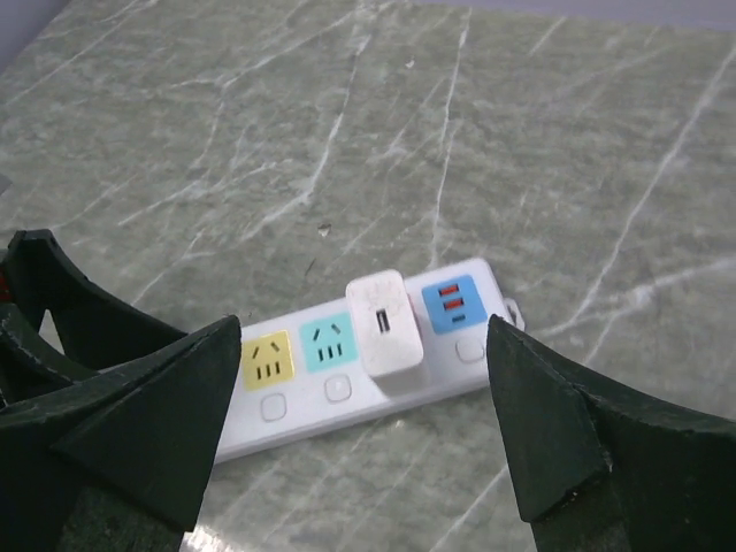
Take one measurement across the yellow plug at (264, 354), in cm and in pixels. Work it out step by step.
Real size ≈ 3.2 cm
Edge pixels: (260, 337), (273, 383)
Apparent size = √((273 - 260)² + (383 - 337)²) = 48 px
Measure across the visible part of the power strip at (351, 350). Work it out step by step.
Real size ≈ 7.9 cm
Edge pixels: (337, 299), (371, 418)
Apparent size = √((371 - 337)² + (418 - 299)²) = 124 px
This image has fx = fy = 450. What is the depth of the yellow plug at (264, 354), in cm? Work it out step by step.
Distance from the camera = focal length × real size / apparent size = 450 × 3.2 / 48 = 30.0 cm
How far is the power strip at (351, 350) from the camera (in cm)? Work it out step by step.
Distance from the camera = focal length × real size / apparent size = 450 × 7.9 / 124 = 28.7 cm
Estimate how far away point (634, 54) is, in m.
0.393
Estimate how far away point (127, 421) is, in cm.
8.5
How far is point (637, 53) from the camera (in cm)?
39.4
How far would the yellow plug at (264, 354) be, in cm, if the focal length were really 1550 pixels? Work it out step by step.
Distance from the camera = focal length × real size / apparent size = 1550 × 3.2 / 48 = 103.3 cm
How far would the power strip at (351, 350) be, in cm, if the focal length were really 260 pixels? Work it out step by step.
Distance from the camera = focal length × real size / apparent size = 260 × 7.9 / 124 = 16.6 cm
